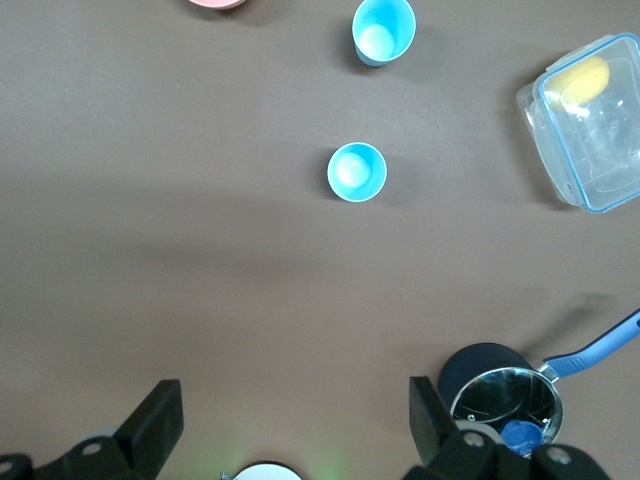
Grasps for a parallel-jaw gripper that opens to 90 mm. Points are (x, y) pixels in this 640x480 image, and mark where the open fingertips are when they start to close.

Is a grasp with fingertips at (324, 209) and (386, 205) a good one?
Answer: No

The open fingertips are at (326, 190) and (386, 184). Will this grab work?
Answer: Yes

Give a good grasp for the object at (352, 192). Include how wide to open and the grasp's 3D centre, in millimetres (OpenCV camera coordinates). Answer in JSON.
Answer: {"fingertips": [[324, 160], [386, 162]], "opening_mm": 89, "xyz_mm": [48, -115, 556]}

